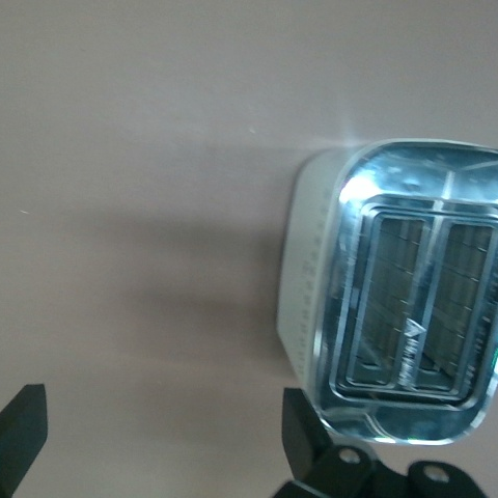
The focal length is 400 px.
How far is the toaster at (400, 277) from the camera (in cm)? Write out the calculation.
True size ≈ 24.4 cm
Edges: (386, 441), (413, 140)
Size in pixels = √((413 - 386)² + (441 - 140)²) = 302 px
Distance = focal length × true size / size in pixels = 400 × 24.4 / 302 = 32.3 cm
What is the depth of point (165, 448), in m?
0.551
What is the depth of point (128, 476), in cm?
56.1
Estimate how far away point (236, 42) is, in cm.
44.7
